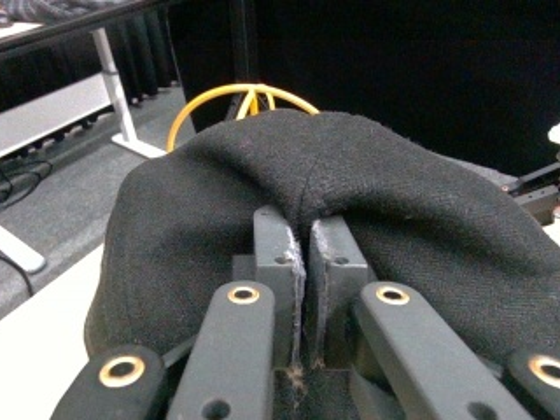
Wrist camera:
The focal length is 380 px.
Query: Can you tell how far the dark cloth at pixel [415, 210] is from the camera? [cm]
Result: 9.3 centimetres
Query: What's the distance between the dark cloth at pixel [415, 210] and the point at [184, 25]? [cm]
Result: 161.6 centimetres
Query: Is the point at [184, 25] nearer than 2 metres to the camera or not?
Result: yep
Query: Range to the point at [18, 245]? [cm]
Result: 132.7 centimetres
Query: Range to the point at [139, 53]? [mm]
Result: 2212 millimetres
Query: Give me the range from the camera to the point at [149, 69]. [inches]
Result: 90.0 inches
